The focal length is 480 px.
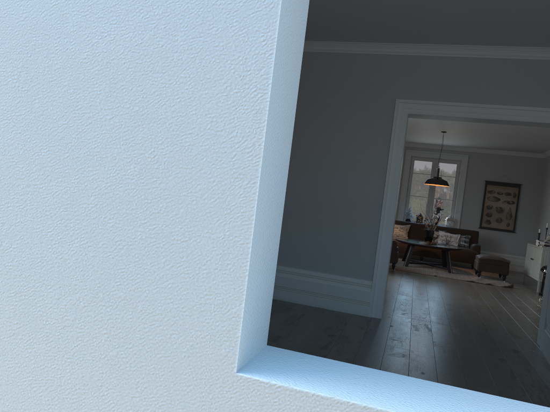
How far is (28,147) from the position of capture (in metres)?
1.09

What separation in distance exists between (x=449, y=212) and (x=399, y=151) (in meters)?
7.36

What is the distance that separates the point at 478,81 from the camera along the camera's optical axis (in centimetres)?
456

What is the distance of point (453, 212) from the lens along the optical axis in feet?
37.5

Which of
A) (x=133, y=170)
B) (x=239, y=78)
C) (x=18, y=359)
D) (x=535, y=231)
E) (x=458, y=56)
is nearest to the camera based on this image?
(x=239, y=78)

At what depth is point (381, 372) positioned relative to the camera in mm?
1041

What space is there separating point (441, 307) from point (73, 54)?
5519mm

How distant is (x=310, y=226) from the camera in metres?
5.01

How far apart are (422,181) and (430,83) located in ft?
23.9

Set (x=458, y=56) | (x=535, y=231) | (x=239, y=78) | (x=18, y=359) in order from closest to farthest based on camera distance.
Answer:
(x=239, y=78), (x=18, y=359), (x=458, y=56), (x=535, y=231)

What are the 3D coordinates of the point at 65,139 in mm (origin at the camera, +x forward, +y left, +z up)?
(1058, 465, 140)

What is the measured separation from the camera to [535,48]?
436cm

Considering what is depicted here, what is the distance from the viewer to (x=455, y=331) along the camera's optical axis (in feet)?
15.2

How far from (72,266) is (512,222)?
38.0ft

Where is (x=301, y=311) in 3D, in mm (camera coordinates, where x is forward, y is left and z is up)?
(4650, -254, -1066)

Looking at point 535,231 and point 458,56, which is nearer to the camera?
point 458,56

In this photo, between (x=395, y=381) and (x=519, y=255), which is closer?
(x=395, y=381)

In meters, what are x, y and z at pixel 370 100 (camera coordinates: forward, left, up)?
(4.85, -0.97, 1.05)

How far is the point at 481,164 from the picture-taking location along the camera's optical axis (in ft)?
36.8

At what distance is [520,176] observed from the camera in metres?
11.0

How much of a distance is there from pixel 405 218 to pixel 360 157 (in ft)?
23.4

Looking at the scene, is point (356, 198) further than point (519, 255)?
No

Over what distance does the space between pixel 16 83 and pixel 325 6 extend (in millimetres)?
3380
